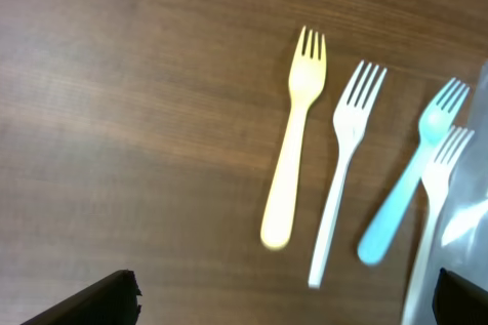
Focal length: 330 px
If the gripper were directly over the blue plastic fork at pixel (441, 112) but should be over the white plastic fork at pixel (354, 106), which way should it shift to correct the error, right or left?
left
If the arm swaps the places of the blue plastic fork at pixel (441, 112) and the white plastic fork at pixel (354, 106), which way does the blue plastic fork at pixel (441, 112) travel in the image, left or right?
left
